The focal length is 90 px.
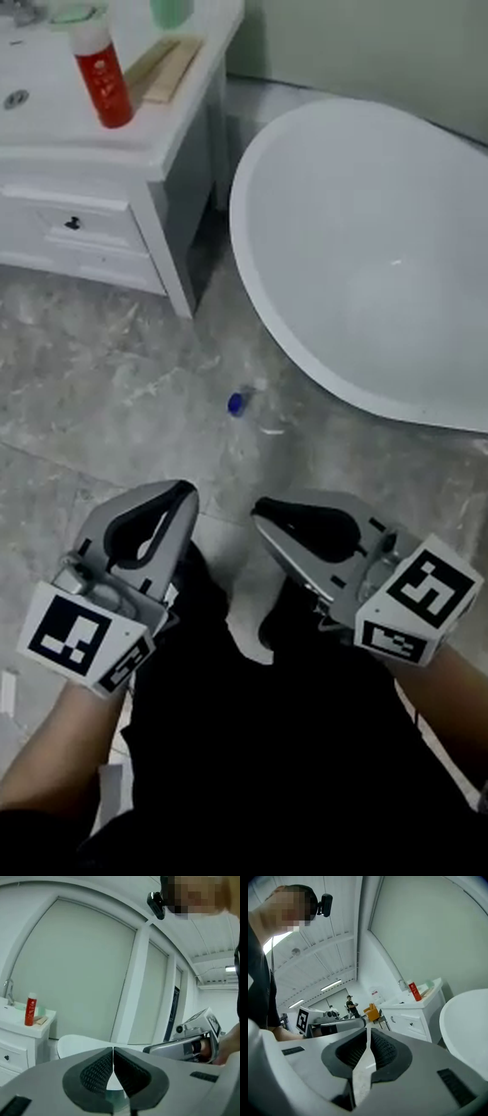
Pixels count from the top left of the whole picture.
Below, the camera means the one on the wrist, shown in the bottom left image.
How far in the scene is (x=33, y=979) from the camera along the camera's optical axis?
758mm

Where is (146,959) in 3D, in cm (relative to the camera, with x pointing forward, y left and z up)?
(164.5, -53.6, 71.7)

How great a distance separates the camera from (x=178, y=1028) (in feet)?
0.618

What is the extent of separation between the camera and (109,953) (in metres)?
1.275

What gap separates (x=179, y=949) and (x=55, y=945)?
2533mm

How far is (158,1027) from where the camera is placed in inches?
68.25

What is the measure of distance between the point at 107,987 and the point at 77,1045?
861mm

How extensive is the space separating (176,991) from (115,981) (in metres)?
2.006

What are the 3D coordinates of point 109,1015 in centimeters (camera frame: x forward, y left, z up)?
(126.1, 15.3, -30.1)

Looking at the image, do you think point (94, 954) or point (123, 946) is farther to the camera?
point (123, 946)

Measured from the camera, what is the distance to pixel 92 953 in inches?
45.01

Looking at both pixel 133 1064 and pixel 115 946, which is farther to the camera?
pixel 115 946

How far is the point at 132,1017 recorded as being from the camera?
4.122ft

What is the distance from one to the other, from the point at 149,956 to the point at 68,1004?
1.712 m

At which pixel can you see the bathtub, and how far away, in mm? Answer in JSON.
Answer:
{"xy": [77, 1043], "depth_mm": 710}

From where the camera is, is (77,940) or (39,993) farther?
(77,940)

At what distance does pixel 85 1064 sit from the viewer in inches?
2.36

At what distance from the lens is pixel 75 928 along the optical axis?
1.011 metres
